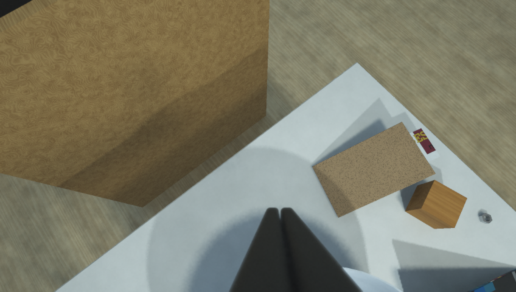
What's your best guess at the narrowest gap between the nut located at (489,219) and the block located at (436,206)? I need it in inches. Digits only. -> 2
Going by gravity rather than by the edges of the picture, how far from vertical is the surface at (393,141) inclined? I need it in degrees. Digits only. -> 72
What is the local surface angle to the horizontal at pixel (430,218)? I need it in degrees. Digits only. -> 89
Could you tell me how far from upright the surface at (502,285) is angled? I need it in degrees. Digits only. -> 65
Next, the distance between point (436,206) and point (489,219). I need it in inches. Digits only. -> 4
